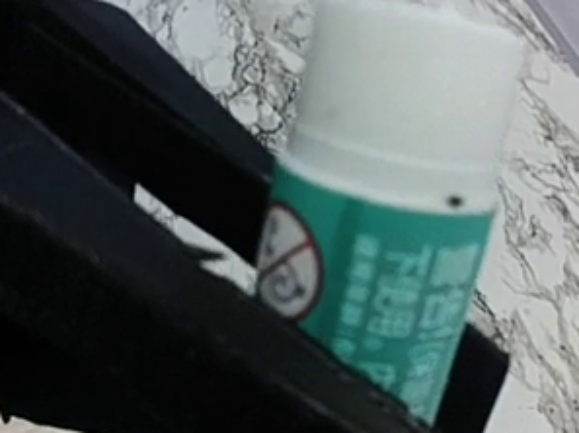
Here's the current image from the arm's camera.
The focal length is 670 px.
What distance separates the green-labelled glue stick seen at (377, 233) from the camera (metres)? 0.050 metres
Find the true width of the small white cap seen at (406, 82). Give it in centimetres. 1.1 centimetres
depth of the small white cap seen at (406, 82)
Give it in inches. 1.9 inches
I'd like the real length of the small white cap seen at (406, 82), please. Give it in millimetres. 17 millimetres
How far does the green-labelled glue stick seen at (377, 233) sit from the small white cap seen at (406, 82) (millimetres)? 11 millimetres
